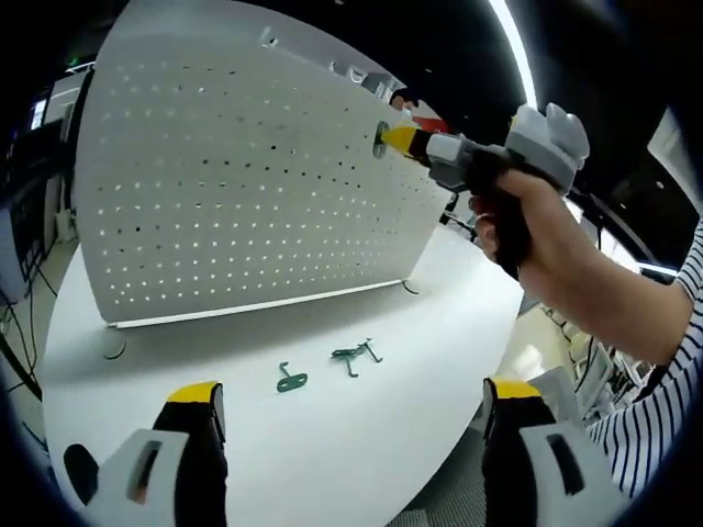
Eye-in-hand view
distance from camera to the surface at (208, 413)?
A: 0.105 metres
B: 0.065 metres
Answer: B
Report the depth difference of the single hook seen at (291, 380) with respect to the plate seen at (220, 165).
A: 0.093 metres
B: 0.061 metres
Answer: B
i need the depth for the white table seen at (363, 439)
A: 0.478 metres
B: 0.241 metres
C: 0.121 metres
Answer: B
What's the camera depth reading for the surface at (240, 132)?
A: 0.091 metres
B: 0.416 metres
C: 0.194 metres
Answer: C
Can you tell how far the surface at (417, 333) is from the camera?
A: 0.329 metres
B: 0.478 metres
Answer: B
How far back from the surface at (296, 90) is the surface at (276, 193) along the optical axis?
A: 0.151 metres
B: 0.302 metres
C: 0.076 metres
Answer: C
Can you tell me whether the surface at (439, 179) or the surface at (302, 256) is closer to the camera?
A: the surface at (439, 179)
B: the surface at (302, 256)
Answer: A
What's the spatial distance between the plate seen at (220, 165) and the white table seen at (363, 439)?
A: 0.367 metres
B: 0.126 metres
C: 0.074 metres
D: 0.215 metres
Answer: A
